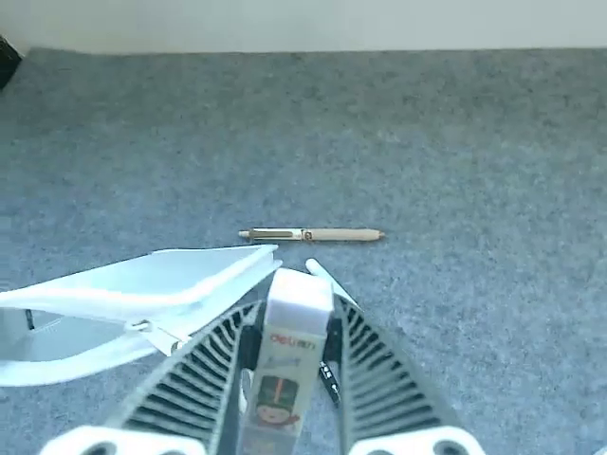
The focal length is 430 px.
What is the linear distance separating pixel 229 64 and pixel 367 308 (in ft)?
1.177

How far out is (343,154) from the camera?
0.442 meters

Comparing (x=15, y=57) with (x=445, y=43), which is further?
(x=15, y=57)

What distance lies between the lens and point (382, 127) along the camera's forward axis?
444 mm

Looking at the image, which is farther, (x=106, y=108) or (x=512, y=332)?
(x=106, y=108)

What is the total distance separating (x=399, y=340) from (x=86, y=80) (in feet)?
1.808

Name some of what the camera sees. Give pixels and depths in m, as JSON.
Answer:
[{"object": "white block", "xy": [288, 369], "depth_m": 0.118}]

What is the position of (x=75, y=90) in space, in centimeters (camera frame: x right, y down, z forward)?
(-33.3, -19.2, 59.8)

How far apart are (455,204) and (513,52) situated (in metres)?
0.185

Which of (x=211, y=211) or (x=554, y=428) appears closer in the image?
(x=554, y=428)

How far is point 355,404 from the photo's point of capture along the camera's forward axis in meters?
0.086

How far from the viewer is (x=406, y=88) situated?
17.99 inches

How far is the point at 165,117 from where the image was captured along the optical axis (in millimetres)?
530

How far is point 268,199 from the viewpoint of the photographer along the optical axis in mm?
441

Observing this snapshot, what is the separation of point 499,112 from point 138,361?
0.416 metres

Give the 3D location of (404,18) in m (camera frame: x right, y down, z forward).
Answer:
(0.094, -0.219, 0.449)

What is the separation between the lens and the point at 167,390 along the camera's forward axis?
89 mm

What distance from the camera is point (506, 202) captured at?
377 millimetres
